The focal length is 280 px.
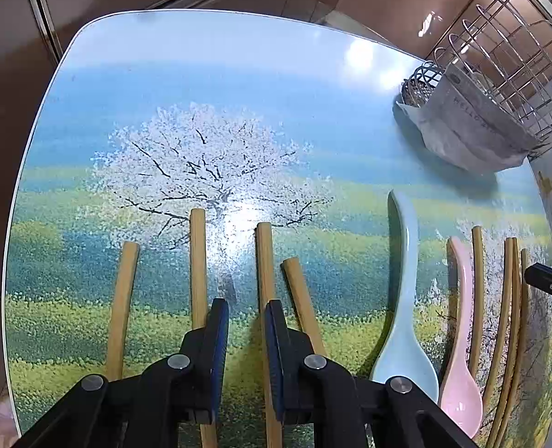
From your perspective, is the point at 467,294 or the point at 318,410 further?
the point at 467,294

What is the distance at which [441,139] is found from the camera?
19.1 centimetres

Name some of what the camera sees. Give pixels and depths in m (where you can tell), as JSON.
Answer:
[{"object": "pink spoon", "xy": [462, 333], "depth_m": 0.154}, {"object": "painted table", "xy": [194, 81], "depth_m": 0.171}, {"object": "wire utensil rack", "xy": [516, 72]}, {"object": "light blue spoon", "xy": [405, 287], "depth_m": 0.150}]

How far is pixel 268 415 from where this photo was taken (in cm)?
11.6

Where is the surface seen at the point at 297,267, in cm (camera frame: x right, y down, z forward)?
(1.1, 2.2, 14.5)

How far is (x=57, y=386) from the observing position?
0.300 feet

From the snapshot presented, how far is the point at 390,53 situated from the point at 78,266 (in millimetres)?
347

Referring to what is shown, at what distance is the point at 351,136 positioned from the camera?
191 millimetres

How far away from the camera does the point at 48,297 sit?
0.105 meters

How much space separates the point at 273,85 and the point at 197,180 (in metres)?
0.095

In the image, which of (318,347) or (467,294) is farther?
(467,294)

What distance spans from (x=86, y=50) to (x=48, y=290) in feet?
0.613

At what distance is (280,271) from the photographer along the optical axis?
145 millimetres

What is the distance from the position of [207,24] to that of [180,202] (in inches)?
6.78

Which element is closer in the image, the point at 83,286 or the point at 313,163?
the point at 83,286

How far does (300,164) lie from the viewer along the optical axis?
0.170 m

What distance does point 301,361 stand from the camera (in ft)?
0.260

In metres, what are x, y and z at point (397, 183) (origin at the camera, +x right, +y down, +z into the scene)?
(0.088, -0.030, 0.190)
